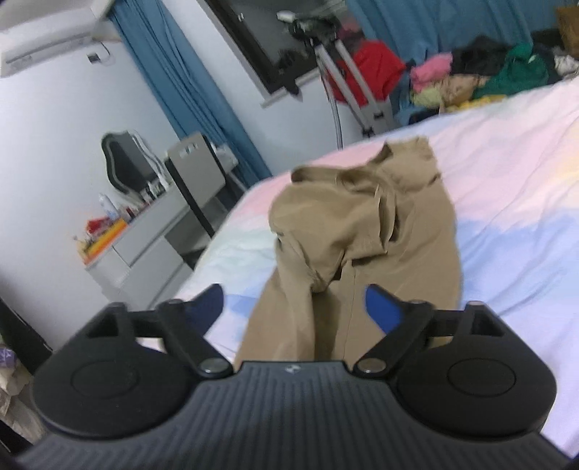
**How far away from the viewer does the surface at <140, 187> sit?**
roughly 57.6in

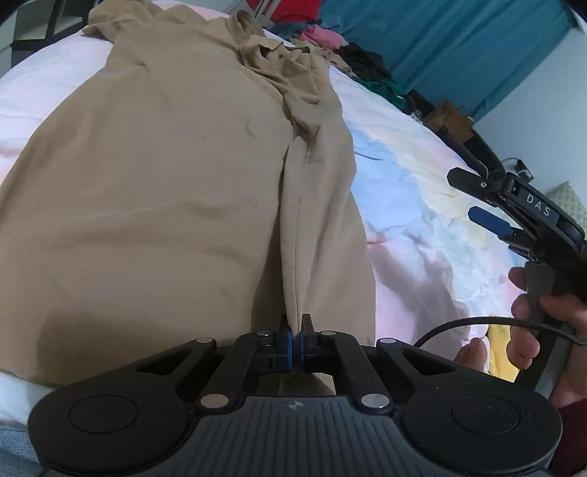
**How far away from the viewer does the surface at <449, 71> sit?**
roughly 52.0in

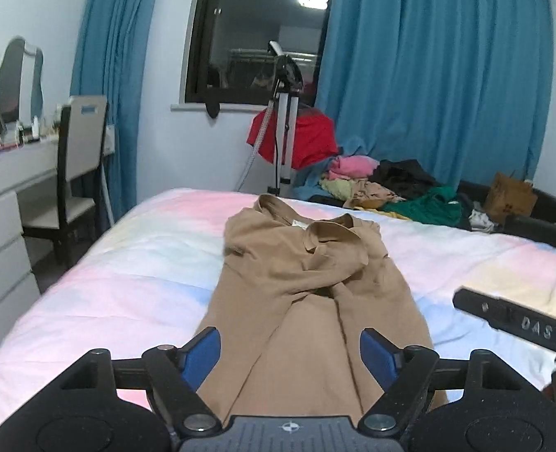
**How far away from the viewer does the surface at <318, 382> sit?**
roughly 9.7in

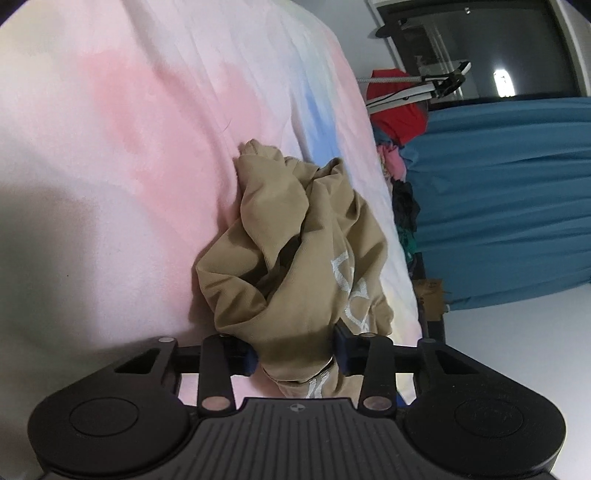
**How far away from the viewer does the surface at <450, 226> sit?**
roughly 66.4in

